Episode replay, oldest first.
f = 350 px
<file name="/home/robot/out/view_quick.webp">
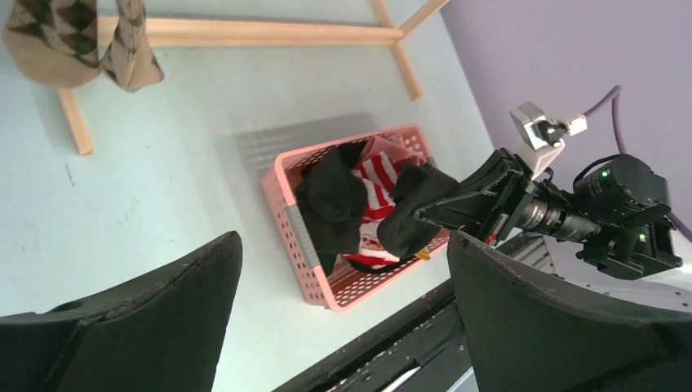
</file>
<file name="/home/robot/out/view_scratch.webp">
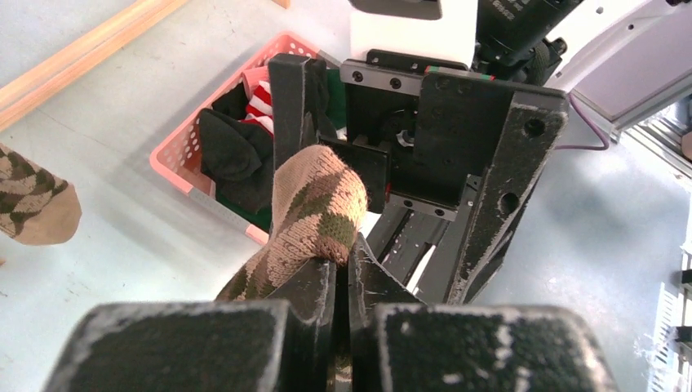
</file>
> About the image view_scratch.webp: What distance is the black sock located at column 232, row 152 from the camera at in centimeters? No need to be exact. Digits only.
44
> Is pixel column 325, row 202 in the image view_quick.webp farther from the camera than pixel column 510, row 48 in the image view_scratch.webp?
Yep
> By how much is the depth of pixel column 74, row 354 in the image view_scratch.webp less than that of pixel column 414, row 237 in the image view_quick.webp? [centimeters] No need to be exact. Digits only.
41
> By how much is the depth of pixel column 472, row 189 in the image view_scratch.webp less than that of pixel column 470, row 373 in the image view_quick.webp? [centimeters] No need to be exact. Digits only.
44
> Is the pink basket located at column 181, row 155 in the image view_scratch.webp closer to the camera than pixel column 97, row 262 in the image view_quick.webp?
Nope
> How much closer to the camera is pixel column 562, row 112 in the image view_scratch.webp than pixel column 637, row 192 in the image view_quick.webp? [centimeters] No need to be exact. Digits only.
21
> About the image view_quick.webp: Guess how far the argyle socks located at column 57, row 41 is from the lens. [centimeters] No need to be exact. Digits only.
31
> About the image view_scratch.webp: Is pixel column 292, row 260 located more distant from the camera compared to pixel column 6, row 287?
Nope
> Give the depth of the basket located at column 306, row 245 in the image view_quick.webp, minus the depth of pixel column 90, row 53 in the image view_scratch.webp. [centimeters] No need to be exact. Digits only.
-8
